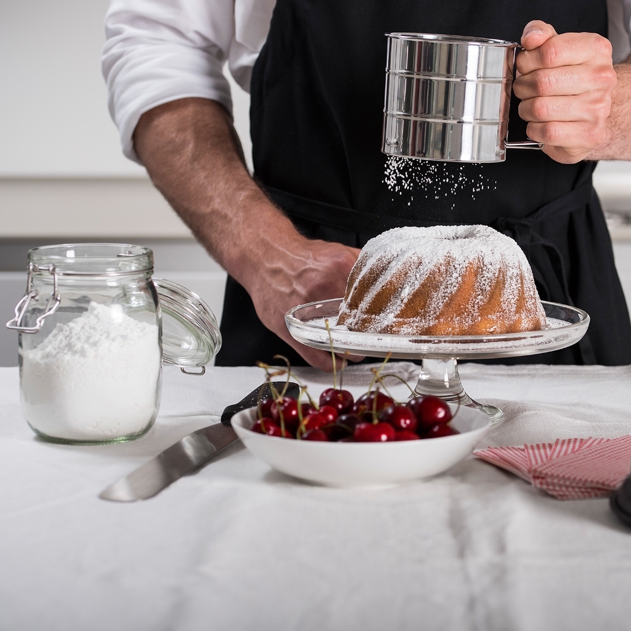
The width across the metal knife works out to 2.4 cm.
For the white bowl versus the bundt cake, closer to the camera is the white bowl.
The longest measurement of the bundt cake is around 16.2 cm.
